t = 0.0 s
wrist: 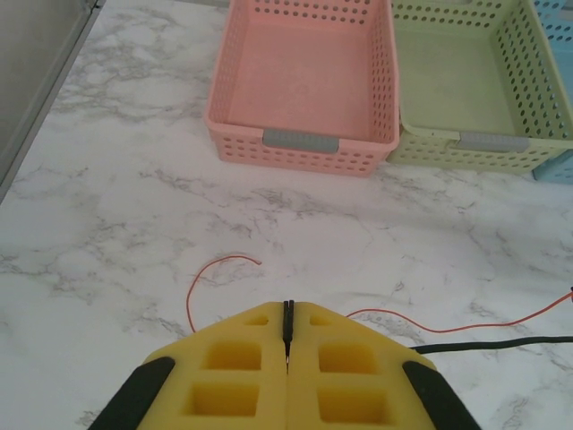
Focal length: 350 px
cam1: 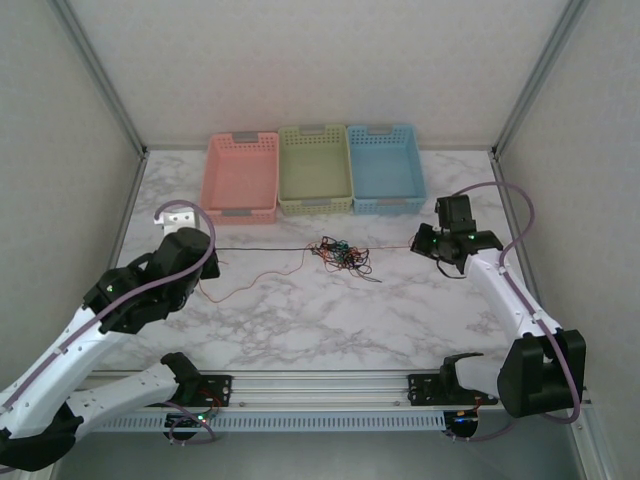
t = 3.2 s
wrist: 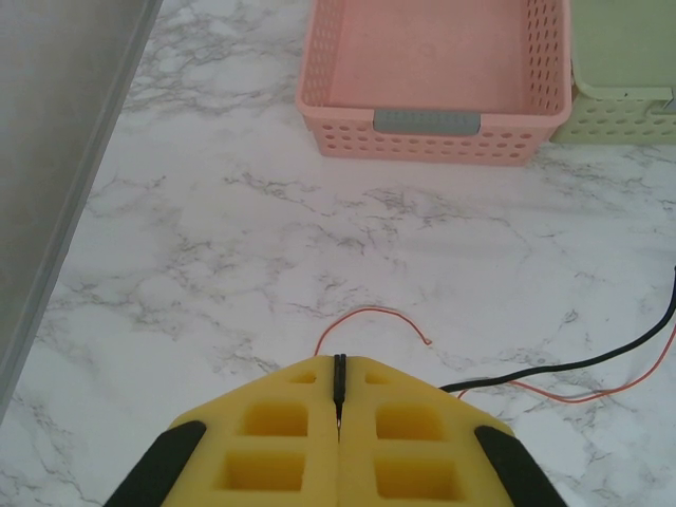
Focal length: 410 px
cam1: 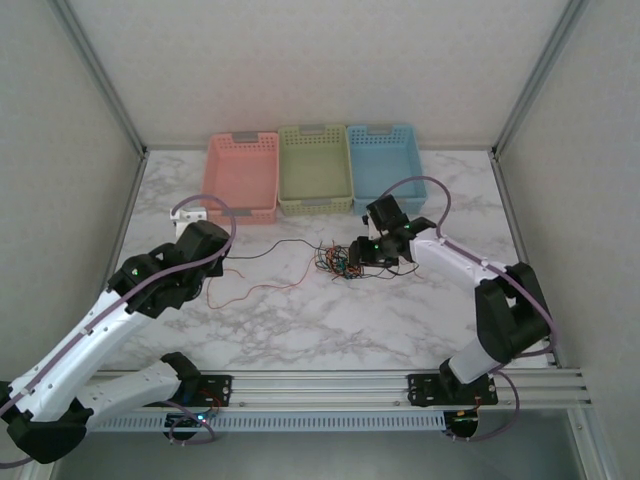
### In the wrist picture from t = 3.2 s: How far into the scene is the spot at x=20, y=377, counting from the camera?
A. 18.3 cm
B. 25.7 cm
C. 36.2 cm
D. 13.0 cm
C

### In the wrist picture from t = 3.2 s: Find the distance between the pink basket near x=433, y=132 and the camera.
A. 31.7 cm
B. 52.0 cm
A

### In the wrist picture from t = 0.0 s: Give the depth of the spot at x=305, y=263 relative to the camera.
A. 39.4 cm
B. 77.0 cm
A

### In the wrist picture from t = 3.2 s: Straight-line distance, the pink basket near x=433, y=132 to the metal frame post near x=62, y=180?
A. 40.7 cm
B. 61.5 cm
A

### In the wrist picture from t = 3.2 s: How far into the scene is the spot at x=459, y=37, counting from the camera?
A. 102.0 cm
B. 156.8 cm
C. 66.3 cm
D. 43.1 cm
D

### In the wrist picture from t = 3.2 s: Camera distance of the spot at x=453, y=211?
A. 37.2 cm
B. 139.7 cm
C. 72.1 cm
A

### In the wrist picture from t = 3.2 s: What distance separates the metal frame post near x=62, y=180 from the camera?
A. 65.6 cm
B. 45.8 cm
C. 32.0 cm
B

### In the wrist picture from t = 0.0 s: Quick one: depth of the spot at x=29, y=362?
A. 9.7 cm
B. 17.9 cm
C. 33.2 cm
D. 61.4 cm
C

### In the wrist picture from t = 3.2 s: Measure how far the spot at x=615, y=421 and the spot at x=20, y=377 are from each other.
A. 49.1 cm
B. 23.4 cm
A

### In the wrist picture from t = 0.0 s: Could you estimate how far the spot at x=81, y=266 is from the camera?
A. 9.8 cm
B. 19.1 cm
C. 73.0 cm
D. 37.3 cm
D

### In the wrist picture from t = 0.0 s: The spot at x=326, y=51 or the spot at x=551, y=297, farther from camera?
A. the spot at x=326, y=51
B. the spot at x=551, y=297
A

